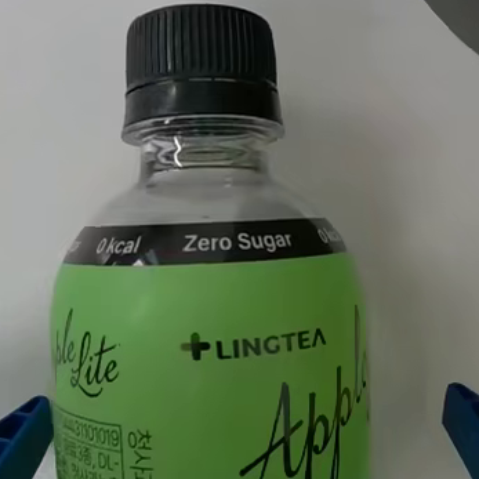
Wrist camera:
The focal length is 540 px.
Query: With y measured downward from the top of the image, whose center has the lower y number, the cap at (180,58) or the bottle at (211,414)?
Result: the cap
Query: If the picture were mirrored top-to-bottom, would the bottle at (211,414) then sit nearer the top edge than the cap at (180,58)?
Result: yes
